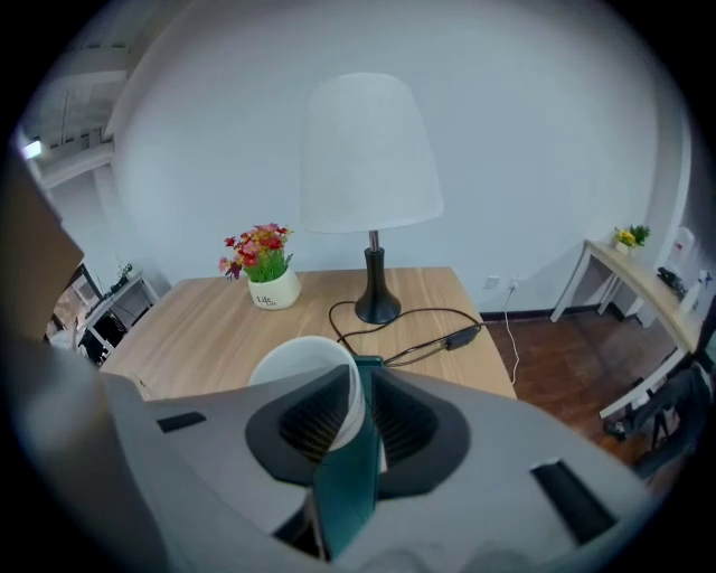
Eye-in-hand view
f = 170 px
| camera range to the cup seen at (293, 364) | 0.130m |
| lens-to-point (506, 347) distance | 0.905m |
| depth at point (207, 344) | 0.307m |
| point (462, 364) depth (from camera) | 0.228m |
